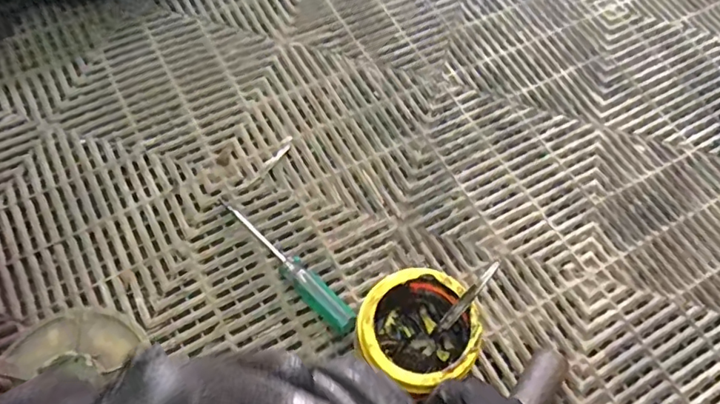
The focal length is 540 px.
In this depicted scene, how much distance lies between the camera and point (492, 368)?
1.646 feet

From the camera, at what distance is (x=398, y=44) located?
2.153 feet

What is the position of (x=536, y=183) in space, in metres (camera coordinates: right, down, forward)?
(0.196, -0.020, 0.593)

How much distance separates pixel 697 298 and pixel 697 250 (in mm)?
54

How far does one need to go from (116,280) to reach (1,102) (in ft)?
0.821

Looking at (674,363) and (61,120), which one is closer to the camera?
(674,363)

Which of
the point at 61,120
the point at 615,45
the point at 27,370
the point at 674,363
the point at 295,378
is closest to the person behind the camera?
the point at 295,378

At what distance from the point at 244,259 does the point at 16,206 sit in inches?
9.25

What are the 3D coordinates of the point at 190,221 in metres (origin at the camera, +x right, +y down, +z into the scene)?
(-0.172, 0.020, 0.543)

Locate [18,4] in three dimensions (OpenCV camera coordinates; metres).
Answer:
(-0.407, -0.235, 0.638)

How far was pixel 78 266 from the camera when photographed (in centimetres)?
51.7

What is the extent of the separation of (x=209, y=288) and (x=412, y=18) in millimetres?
415

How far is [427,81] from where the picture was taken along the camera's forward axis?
0.639m

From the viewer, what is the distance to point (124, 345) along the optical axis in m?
0.477

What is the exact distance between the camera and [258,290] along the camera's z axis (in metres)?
0.518

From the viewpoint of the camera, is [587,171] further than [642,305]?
Yes

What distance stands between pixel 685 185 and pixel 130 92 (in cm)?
63.1

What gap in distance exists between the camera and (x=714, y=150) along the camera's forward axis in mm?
629

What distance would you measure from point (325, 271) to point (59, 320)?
247 mm

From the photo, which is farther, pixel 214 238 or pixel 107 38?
pixel 107 38

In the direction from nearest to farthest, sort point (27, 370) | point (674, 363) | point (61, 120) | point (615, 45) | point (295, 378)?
point (295, 378) → point (27, 370) → point (674, 363) → point (61, 120) → point (615, 45)

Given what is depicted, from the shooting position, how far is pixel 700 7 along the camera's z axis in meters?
0.710

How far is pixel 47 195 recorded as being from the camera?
21.42 inches
